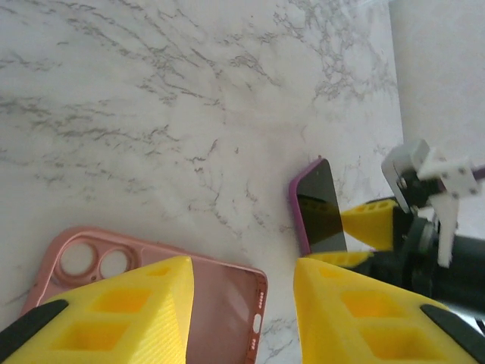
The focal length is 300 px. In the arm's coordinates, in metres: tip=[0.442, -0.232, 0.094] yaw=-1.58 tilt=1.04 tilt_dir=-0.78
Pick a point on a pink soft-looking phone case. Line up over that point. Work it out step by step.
Pink soft-looking phone case: at (229, 291)
Going straight down, the gripper lands at: (123, 254)
Gap right in the image ≈ 0.078 m
Gap up in the image ≈ -0.029 m
Image right, in the arm's axes = (cos(yaw), sin(yaw)) = (cos(-1.58), sin(-1.58)) = (-0.009, -1.000)
Image up, in the arm's axes = (-sin(yaw), cos(yaw)) = (1.000, -0.009)
Move = gap right × image right + gap up × image up = 0.078 × (-0.009, -1.000) + (-0.029) × (1.000, -0.009) = (-0.030, -0.078) m
Goal = tip + move = (0.442, -0.232) + (-0.030, -0.078) = (0.412, -0.310) m
Length of the move = √((-0.030)² + (-0.078)²) = 0.084 m
Already lined up (within 0.02 m)? 0.084 ≥ 0.02, so no
